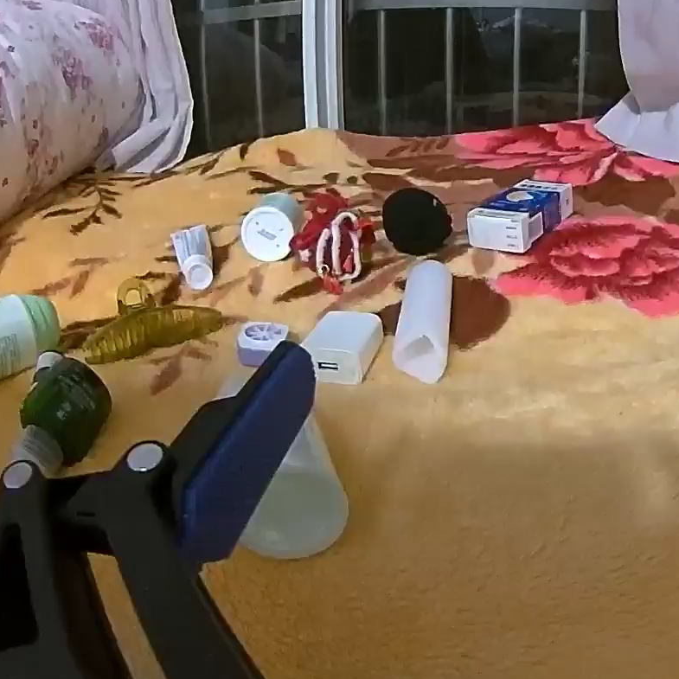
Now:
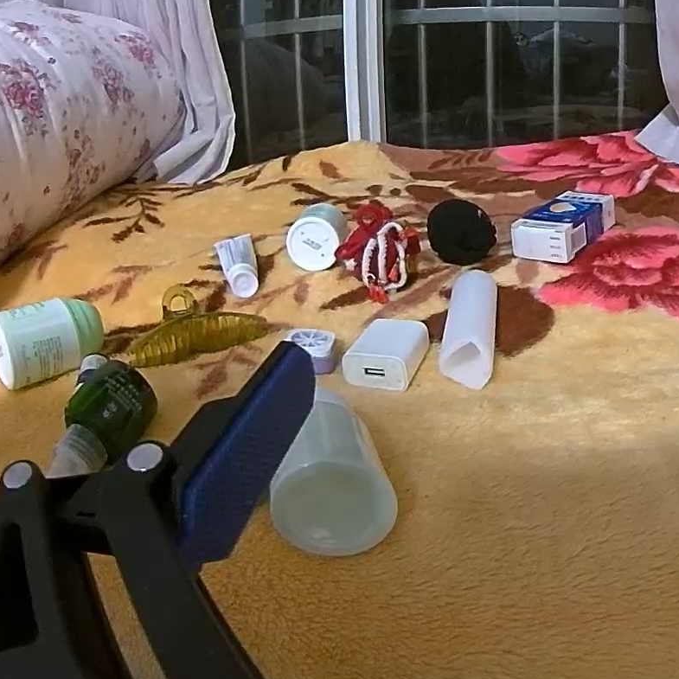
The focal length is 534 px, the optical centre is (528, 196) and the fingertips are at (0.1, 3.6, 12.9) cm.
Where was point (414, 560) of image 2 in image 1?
[368, 562]
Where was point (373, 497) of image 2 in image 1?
[324, 498]
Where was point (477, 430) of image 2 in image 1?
[432, 425]
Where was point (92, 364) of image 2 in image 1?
[47, 362]
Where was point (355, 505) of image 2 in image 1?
[306, 506]
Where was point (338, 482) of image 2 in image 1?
[290, 483]
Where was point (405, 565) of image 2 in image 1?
[359, 566]
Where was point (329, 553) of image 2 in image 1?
[282, 555]
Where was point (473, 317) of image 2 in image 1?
[428, 308]
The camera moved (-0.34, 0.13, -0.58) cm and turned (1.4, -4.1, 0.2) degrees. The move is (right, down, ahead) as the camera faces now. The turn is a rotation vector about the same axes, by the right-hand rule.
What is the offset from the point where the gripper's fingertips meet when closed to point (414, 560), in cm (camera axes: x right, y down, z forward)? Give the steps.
In image 1: (368, 562)
Lens distortion: too large to triangulate
Estimated depth ≈ 14.1 cm
Right of the camera ≈ -3.7 cm
Down from the camera ≈ 11.9 cm
Offset = (right, down, depth) - fingertips = (-3.7, 11.9, 14.1) - (0.1, 3.6, 12.9) = (-3.8, 8.3, 1.2) cm
If I closed now, would that point be between the fingertips? no
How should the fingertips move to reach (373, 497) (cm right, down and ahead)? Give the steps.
In image 1: (324, 498)
Lens distortion: too large to triangulate
Estimated depth ≈ 14.0 cm
Right of the camera ≈ -4.8 cm
Down from the camera ≈ 9.3 cm
Offset = (right, down, depth) - fingertips = (-4.8, 9.3, 14.0) - (0.1, 3.6, 12.9) = (-4.9, 5.7, 1.1) cm
If I closed now, would that point be between the fingertips? no
